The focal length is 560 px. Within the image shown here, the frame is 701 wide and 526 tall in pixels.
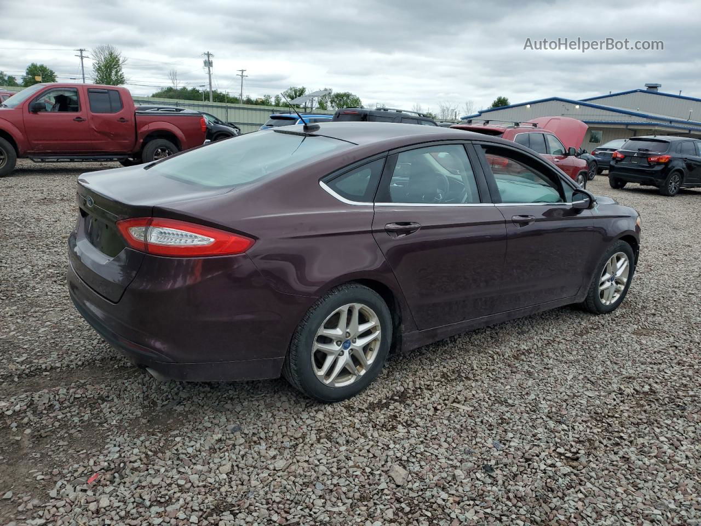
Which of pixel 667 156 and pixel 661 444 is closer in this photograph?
pixel 661 444

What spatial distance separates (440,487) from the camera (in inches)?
101

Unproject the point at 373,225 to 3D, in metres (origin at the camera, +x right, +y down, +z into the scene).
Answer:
(0.13, -0.21, 3.08)

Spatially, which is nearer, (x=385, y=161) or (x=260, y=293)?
(x=260, y=293)

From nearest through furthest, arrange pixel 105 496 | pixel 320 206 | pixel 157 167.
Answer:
pixel 105 496 → pixel 320 206 → pixel 157 167

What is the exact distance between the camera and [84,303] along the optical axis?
3020 millimetres

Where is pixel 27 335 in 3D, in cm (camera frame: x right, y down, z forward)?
(-221, 50, 383)

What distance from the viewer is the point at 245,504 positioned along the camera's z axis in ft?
7.86

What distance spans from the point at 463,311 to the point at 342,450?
133 cm

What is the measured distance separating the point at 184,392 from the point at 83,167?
42.4ft

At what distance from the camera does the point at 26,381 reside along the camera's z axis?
323 cm

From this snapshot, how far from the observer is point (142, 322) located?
8.61 feet

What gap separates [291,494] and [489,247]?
2.02 meters

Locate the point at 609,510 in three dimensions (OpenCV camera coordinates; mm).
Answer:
(1154, 1100, 2488)

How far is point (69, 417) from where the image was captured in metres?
2.91

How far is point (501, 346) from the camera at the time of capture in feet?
13.8

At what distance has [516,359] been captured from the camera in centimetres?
398

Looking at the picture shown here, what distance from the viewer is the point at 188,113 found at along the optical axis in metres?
13.5

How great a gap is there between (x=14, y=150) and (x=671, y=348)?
12017mm

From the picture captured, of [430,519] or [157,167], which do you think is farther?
[157,167]

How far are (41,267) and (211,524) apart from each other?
13.3ft

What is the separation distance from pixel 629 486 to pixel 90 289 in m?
2.86

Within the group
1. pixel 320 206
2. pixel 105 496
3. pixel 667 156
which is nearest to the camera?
pixel 105 496
